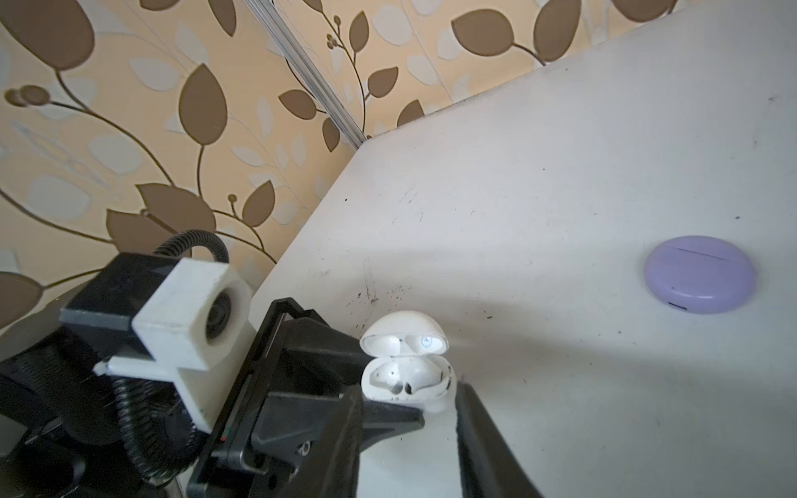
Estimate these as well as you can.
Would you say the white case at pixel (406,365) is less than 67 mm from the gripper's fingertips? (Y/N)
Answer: Y
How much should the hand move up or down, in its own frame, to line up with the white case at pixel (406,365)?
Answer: 24 mm down
